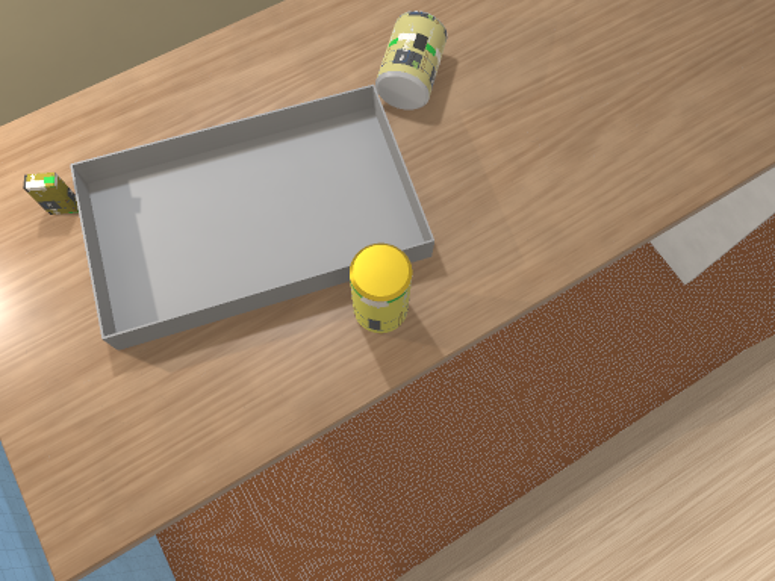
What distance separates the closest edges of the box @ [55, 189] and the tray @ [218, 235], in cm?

1

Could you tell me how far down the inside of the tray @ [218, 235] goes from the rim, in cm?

5

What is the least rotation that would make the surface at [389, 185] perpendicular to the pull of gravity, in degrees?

0

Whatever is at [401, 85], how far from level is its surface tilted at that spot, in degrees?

89

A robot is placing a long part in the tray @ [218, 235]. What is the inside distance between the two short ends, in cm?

39

